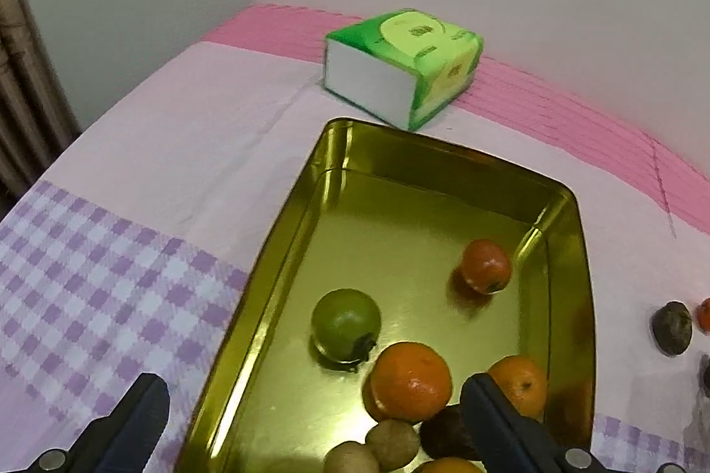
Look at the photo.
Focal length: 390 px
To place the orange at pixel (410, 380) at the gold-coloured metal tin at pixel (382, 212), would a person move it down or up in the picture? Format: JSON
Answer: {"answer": "up"}
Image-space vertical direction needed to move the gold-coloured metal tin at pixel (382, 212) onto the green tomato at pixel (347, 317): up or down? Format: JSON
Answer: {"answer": "down"}
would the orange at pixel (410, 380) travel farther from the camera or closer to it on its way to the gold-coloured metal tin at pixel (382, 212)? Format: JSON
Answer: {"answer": "farther"}
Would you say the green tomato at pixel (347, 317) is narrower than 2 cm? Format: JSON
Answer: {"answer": false}
